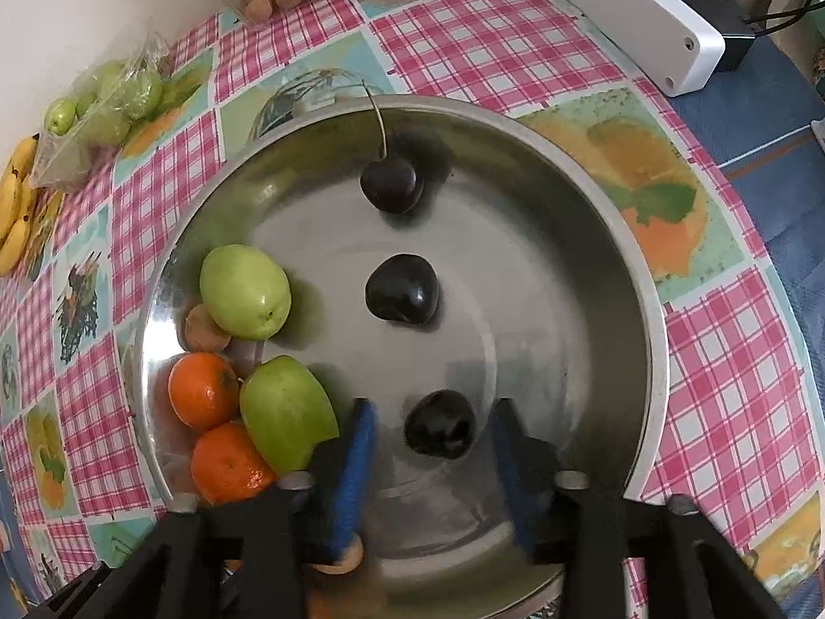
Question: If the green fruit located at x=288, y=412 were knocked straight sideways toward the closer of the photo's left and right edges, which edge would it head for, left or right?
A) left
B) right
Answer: A) left

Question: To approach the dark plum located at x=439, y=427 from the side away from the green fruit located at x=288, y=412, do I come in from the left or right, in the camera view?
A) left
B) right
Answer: B) right

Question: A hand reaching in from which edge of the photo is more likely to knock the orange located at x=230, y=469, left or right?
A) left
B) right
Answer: A) left

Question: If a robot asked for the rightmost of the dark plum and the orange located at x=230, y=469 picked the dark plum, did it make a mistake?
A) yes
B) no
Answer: B) no

